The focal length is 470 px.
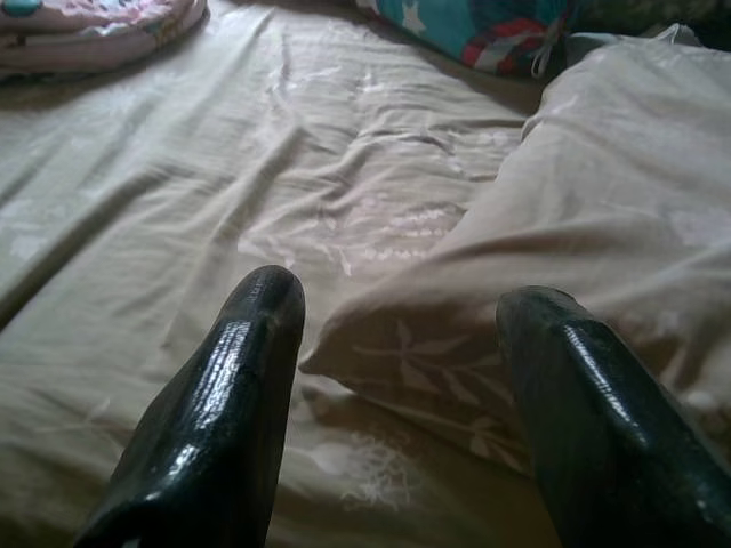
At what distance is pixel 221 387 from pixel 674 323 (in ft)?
0.863

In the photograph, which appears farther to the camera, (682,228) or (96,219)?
(96,219)

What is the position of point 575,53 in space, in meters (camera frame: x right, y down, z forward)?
(0.328, -0.343, 0.719)

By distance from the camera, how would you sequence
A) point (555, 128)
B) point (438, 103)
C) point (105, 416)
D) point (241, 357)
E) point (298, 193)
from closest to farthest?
point (241, 357)
point (105, 416)
point (555, 128)
point (298, 193)
point (438, 103)

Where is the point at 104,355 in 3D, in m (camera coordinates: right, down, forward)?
(-0.201, 0.065, 0.349)

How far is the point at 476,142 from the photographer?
0.610m

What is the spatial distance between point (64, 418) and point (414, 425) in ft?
0.790

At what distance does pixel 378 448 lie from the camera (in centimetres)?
30.7

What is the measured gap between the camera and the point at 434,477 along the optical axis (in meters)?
0.298

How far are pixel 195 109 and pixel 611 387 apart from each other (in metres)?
0.670

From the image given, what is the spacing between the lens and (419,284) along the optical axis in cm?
29.5

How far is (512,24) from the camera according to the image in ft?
2.165

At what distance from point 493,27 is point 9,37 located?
0.664m

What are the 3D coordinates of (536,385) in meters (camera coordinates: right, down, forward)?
(0.031, 0.021, 0.084)

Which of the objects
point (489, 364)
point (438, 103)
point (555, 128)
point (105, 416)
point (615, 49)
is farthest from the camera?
point (438, 103)

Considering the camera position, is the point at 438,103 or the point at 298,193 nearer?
the point at 298,193

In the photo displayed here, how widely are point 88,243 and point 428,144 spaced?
409 millimetres

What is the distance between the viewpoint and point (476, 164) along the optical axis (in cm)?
57.3

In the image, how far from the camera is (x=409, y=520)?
28.8 centimetres

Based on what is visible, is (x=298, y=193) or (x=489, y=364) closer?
(x=489, y=364)

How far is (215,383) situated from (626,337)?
248 mm

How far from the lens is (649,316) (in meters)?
0.251

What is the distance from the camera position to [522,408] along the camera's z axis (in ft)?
0.305
